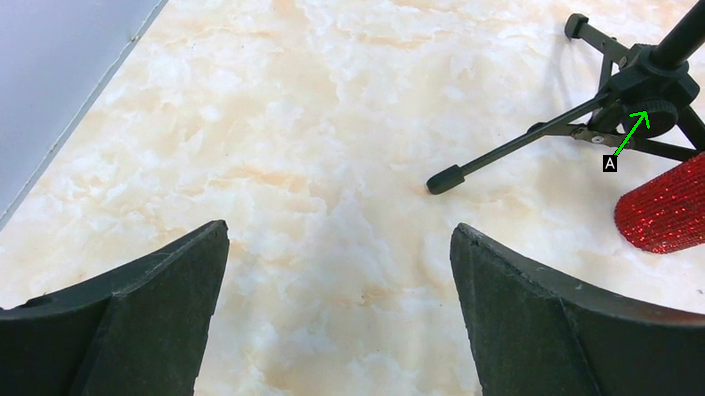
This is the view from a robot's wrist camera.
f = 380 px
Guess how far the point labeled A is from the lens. 7.5 inches
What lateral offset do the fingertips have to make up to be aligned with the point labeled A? Right by 6.1 inches
